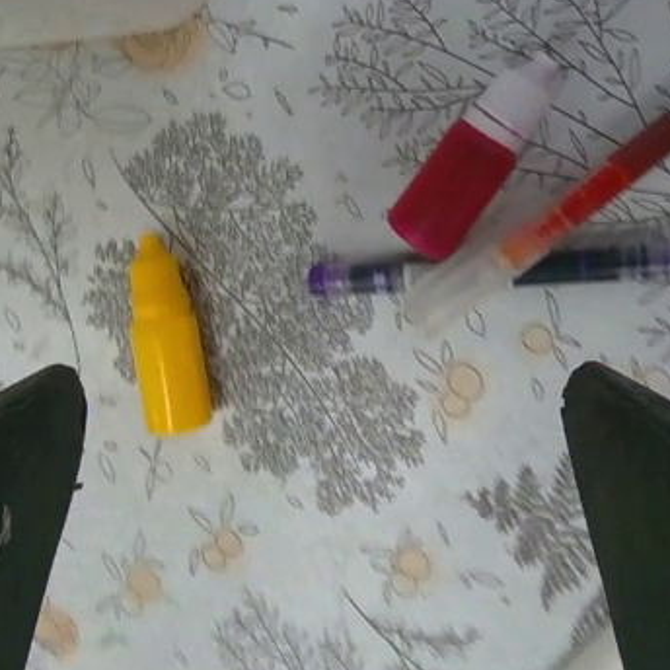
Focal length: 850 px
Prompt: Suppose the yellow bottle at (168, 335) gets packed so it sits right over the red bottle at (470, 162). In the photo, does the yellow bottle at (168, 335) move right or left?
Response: Right

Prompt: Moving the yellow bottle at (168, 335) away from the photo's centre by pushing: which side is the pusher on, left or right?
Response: Right

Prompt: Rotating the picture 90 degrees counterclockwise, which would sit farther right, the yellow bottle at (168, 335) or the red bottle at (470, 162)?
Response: The yellow bottle

